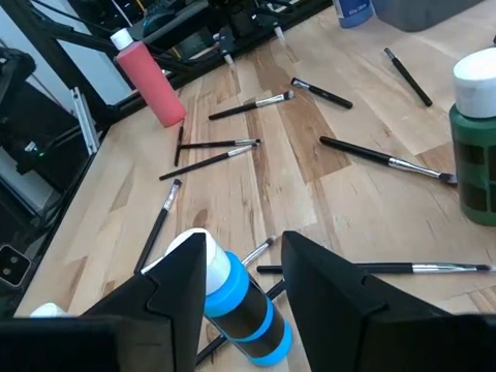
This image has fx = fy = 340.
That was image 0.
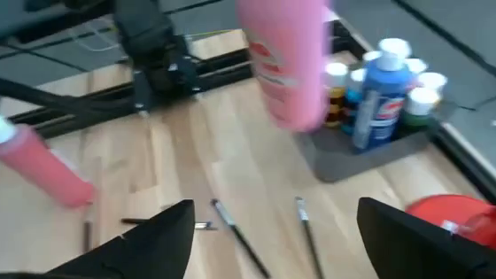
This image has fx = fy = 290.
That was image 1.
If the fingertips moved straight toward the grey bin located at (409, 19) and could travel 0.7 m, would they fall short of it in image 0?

no

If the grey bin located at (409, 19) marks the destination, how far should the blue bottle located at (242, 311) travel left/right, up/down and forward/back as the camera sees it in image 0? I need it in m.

right: 0.220 m, up: 0.268 m and forward: 0.228 m

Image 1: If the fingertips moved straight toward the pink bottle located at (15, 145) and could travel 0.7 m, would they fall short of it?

no

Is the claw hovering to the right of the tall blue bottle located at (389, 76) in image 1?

no

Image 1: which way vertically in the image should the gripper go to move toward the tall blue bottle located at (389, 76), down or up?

up

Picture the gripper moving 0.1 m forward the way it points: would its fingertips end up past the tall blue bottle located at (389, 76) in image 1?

no

